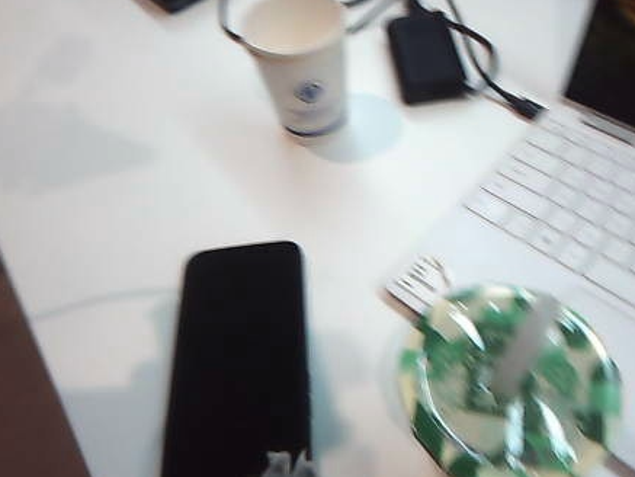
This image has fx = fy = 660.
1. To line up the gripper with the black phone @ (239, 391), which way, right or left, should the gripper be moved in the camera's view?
left
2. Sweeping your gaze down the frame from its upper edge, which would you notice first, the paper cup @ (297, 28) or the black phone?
the paper cup
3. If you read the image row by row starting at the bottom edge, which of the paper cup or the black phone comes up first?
the black phone
